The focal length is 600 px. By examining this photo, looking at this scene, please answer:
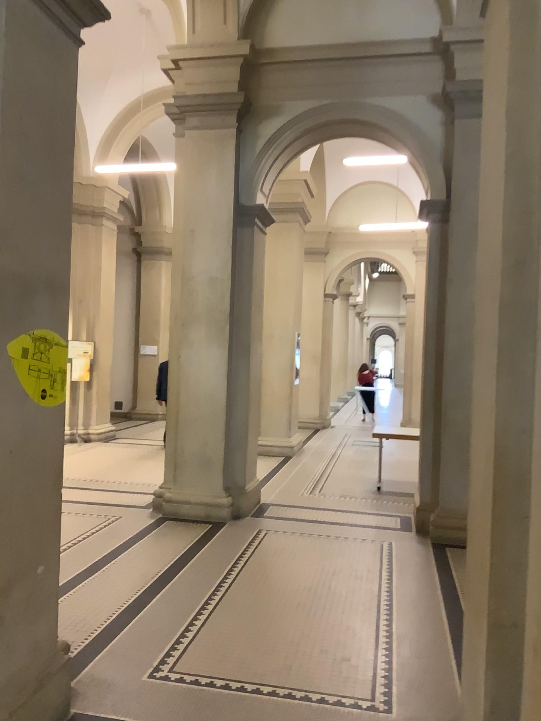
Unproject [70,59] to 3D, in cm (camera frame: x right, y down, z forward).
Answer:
(-86, -126, 259)

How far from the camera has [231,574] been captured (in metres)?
4.46

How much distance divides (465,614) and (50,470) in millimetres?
1729

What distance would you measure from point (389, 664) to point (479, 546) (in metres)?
1.74

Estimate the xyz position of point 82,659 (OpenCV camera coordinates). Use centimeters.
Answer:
(-100, 163, 320)

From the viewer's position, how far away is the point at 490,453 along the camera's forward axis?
1.85 m

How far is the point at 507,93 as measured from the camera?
1.85 metres

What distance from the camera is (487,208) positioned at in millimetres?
1879

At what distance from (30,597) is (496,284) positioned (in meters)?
2.15

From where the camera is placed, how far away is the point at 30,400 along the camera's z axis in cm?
239

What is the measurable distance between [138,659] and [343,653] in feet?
3.70

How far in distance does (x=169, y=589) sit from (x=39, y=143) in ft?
10.0

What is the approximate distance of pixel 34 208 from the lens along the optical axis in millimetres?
2379

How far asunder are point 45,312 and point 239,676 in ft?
6.82

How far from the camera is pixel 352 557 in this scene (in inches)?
194

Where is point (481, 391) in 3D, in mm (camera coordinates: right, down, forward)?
(662, 121, 1875)

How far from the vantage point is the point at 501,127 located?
1849 mm

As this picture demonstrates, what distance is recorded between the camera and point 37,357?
2391mm
